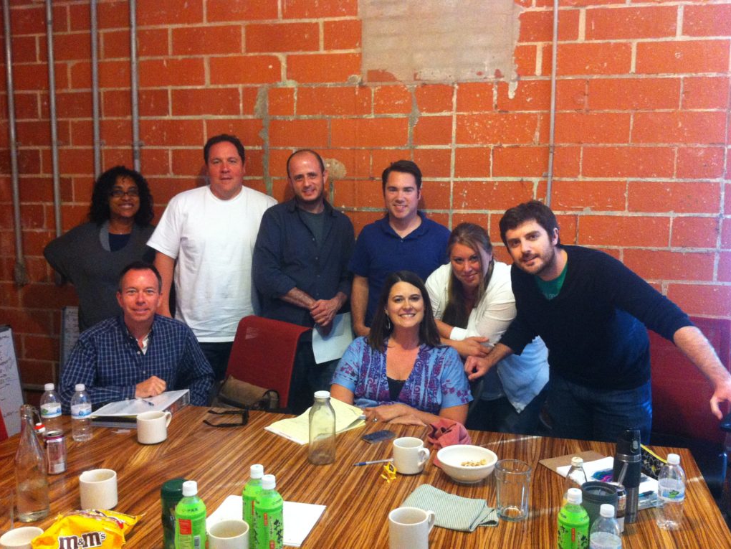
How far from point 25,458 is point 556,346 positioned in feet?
5.85

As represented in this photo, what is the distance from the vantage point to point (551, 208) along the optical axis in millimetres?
3377

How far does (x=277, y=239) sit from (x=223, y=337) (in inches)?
23.0

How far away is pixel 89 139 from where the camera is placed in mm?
3955

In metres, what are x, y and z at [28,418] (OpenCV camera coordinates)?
(-0.87, 0.37, 1.75)

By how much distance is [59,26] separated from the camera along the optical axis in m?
3.91

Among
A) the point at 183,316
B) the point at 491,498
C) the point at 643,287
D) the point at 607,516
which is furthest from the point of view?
the point at 183,316

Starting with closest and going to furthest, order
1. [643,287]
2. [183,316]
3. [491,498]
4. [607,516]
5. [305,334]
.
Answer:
[607,516] → [491,498] → [643,287] → [305,334] → [183,316]

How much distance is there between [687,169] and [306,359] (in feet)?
6.59

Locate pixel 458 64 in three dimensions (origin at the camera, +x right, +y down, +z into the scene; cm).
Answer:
(46, -105, 339)

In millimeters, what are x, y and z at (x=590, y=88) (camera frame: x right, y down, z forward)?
(1076, -889, 3250)

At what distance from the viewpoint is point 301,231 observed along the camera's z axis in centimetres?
334

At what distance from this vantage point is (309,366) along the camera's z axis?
329 centimetres

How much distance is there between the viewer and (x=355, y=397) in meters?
2.53

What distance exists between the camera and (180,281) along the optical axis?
3.47 meters

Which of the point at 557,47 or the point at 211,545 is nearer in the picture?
the point at 211,545

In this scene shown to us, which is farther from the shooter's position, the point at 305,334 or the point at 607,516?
the point at 305,334

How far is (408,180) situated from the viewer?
125 inches

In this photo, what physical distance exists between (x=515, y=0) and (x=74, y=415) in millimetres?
2678

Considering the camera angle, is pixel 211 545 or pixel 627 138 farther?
pixel 627 138

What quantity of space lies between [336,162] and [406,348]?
1410mm

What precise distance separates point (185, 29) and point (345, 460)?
9.10 ft

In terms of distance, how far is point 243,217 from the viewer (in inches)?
136
